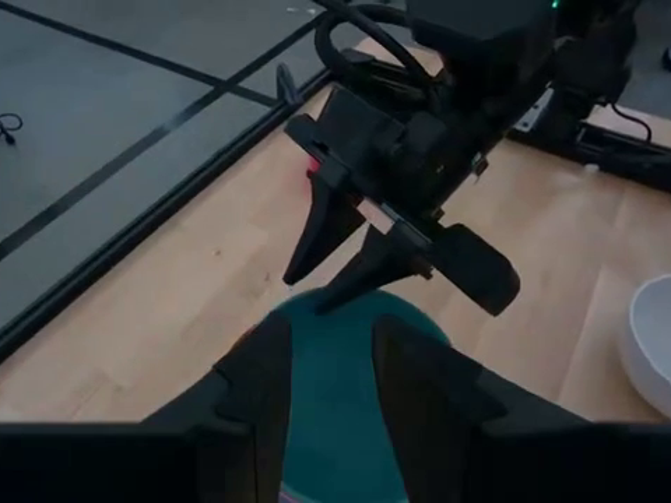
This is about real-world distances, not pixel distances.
Report the point-to-point distance between the spot at (90, 210) and the spot at (148, 97).
Answer: ~28.9 inches
closest to cam between the spot at (373, 289) and the spot at (74, 37)?
Answer: The spot at (373, 289)
How far off is the spot at (74, 37) from the spot at (604, 99)?
Answer: ~105.4 inches
